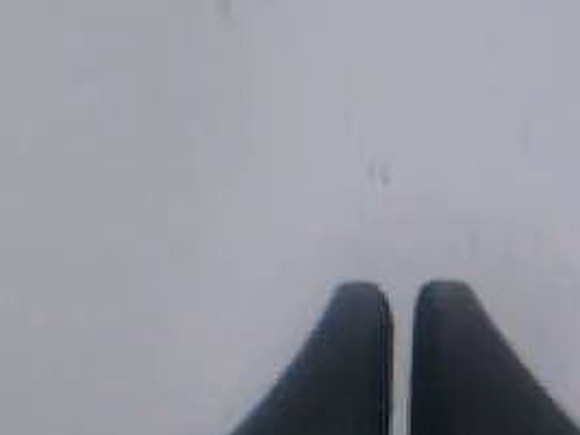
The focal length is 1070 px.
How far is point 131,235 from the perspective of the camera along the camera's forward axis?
67.6 cm

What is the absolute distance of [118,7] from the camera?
664 millimetres

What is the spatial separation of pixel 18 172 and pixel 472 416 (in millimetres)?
617

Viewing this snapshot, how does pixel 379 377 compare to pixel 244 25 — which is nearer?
pixel 379 377

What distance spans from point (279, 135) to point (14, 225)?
6.62 inches

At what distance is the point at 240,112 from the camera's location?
2.191 feet

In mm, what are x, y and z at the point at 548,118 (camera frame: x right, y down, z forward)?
(163, -62, 662)

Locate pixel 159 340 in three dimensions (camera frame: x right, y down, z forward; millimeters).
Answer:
(-79, 75, 682)

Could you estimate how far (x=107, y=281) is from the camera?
0.679m

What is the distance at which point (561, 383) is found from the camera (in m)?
0.680

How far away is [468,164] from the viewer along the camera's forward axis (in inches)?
26.24

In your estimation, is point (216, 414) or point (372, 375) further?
point (216, 414)

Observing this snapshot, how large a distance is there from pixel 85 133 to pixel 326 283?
17.4cm

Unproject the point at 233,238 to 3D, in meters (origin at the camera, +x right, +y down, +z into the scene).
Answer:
(-0.035, 0.012, 0.675)

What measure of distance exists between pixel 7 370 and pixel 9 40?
0.200 meters

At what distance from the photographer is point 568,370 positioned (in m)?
0.679

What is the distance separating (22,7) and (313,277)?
0.794 ft

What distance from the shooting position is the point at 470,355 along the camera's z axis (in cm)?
9.8

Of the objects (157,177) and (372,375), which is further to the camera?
(157,177)

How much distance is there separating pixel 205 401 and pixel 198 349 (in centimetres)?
3.2

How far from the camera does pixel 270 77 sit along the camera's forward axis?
665 mm
